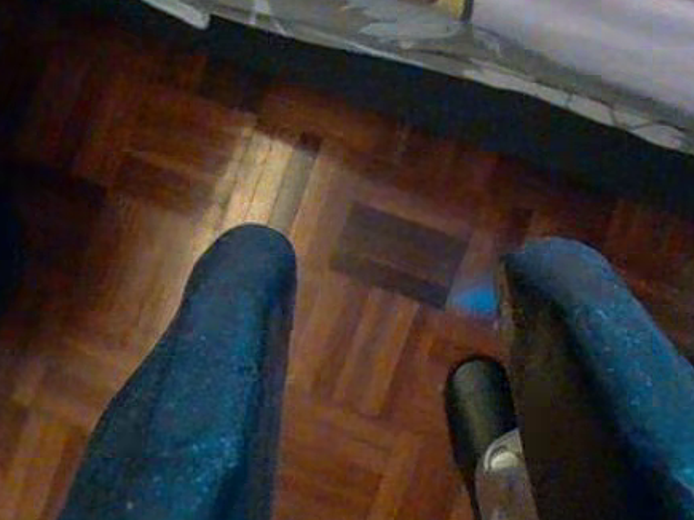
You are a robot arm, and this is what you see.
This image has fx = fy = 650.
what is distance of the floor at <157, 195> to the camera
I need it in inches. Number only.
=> 27.5
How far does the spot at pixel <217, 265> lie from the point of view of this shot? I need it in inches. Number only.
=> 3.3
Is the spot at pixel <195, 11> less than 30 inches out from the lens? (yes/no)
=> yes
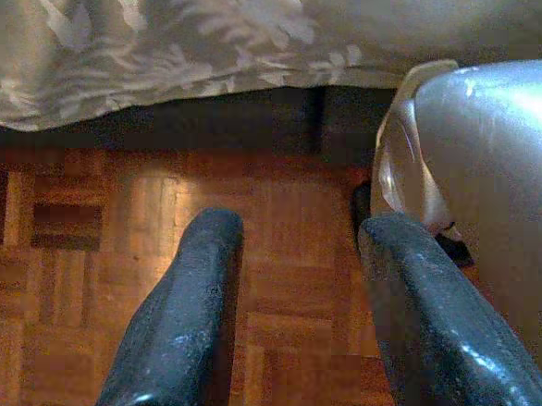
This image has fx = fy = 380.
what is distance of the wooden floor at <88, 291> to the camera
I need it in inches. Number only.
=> 25.5
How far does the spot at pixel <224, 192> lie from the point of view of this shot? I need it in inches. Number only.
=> 24.6
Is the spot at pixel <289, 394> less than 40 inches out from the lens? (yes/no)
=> yes
